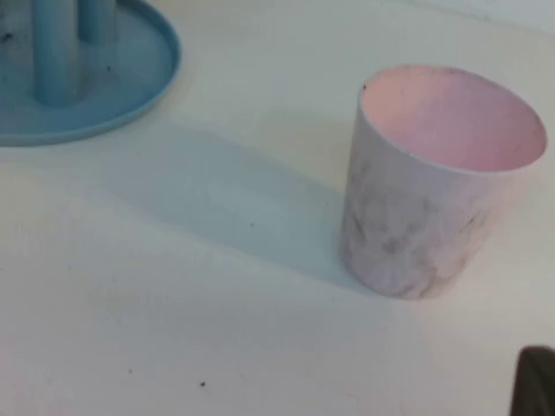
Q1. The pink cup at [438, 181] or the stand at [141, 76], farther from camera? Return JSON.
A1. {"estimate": "stand"}

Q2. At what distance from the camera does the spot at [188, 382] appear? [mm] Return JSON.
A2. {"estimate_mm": 287}

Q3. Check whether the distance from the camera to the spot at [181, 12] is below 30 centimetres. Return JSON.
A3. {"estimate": false}

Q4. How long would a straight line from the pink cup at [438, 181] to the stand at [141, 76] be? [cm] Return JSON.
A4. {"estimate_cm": 23.0}

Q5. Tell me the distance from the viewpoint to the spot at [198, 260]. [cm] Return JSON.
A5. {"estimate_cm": 33.6}

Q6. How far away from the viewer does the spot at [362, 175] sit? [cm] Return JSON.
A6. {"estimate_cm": 29.9}

